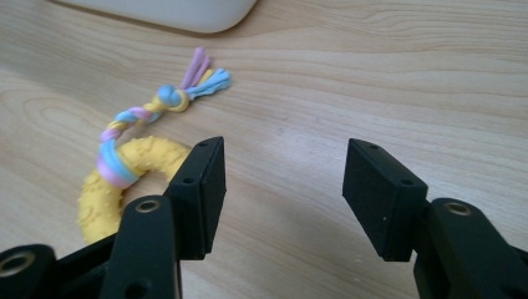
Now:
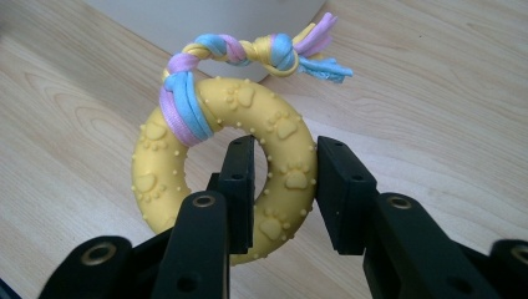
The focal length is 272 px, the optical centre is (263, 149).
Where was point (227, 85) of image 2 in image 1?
moved
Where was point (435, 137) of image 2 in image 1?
[494, 34]
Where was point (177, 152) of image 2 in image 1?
moved
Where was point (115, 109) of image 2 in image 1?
[69, 92]
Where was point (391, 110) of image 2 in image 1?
[420, 17]
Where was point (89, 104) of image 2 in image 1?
[39, 94]
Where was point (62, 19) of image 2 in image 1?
[12, 18]
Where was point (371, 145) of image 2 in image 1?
[405, 61]
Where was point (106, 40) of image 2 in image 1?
[60, 27]
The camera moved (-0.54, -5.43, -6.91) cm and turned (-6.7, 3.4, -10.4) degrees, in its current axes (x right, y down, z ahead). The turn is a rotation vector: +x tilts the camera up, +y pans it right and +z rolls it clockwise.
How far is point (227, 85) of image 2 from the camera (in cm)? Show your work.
Same point in image 1: it moved, so can't triangulate
Depth ≈ 9.5 cm
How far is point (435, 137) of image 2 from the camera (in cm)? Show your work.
Same point in image 1: (494, 34)
Lens distortion: small
Corrected for the turn = (494, 34) rotated by (6.7, -3.4, 10.4) degrees = (497, 45)
Disparity in y = 45 - 137 = -92 px
Pixels from centre = 45 - 149 = -104 px
Depth = (focal length * move down - pixels from centre * move ahead) / disparity = (272 * (-5.43) - (-104) * (-6.91)) / (-92) = (-1476.96 - 718.64) / (-92) = -2195.6 / (-92) = 23.9 cm
